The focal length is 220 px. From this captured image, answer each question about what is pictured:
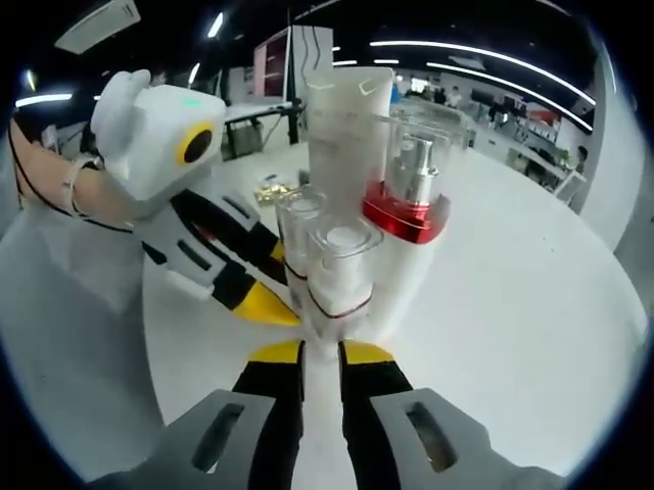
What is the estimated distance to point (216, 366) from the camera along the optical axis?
149 millimetres

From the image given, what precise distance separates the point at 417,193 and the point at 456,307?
0.171m

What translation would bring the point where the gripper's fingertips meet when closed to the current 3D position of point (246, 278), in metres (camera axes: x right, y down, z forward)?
(-0.061, -0.035, 0.005)

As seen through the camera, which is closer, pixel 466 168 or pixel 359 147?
pixel 359 147

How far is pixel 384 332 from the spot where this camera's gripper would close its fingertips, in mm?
40

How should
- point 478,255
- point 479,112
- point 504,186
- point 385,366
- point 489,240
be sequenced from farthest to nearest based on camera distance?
point 479,112, point 504,186, point 489,240, point 478,255, point 385,366

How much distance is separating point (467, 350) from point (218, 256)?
0.222m

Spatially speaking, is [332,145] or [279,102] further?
[279,102]

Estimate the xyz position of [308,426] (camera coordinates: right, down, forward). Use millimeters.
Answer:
(-11, 131, 117)

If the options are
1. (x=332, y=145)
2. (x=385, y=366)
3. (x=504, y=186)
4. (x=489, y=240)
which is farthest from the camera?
(x=504, y=186)

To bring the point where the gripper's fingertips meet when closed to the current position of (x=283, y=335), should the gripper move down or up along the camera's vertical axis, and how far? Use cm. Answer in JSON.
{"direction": "down", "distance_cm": 2.3}

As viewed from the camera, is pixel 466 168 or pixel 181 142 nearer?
pixel 181 142

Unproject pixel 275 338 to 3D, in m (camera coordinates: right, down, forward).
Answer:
(-0.042, 0.080, 0.174)

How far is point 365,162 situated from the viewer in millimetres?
100

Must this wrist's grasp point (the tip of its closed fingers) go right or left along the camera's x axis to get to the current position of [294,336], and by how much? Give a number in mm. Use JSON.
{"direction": "left", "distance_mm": 36}

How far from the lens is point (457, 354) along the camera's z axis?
15.1cm

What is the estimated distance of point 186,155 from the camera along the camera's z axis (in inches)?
3.62

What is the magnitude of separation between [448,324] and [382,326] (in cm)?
9.3

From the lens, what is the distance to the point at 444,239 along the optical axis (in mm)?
271

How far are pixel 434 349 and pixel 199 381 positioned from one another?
0.678 feet

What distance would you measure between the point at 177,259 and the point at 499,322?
294 millimetres

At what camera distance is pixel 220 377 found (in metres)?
0.142

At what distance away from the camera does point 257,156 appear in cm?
53.8

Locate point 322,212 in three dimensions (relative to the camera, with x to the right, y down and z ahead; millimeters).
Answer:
(-1, -16, 101)

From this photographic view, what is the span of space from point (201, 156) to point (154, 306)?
193 mm

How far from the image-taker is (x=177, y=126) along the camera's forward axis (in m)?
0.074

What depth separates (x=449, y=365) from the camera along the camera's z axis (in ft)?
0.474
